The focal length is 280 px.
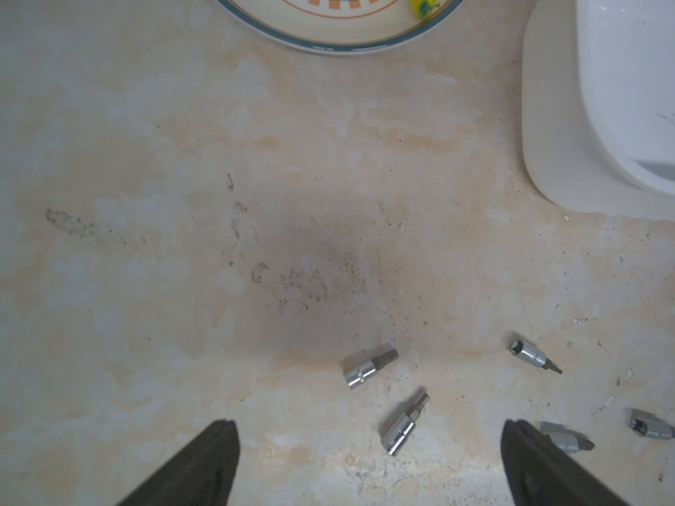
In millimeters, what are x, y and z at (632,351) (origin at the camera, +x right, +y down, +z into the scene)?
(190, 59, 165)

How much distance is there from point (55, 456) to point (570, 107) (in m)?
0.318

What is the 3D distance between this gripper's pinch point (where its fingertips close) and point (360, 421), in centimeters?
8.0

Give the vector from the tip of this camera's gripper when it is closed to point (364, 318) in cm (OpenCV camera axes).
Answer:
(1.0, -1.6, 7.6)

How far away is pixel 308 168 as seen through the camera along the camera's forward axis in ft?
0.591

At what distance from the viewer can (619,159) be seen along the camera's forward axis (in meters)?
0.115

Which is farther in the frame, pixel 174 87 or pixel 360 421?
pixel 174 87

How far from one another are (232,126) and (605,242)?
0.250 m

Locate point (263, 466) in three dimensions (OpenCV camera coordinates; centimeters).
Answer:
(-4.1, 11.4, 16.0)

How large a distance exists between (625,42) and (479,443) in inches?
10.72

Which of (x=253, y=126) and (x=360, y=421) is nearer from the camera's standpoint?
(x=360, y=421)

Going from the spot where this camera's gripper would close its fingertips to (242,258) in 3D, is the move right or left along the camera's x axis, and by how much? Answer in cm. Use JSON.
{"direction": "left", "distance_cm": 6.3}

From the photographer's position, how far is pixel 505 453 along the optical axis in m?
0.086

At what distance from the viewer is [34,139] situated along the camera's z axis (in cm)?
18.2

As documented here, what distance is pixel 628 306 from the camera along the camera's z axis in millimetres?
169

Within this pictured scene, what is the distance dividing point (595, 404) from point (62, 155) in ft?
1.157

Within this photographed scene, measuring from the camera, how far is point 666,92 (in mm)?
183

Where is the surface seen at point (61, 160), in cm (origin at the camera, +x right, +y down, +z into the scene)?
(-16.1, -5.0, 18.1)

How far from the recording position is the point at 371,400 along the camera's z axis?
0.164m

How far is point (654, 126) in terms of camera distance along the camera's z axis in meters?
0.180

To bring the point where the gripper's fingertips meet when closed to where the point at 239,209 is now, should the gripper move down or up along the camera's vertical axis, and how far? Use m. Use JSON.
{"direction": "up", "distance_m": 0.078}

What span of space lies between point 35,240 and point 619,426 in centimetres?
36.5

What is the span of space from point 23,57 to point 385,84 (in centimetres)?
21.8

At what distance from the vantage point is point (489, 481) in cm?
15.7
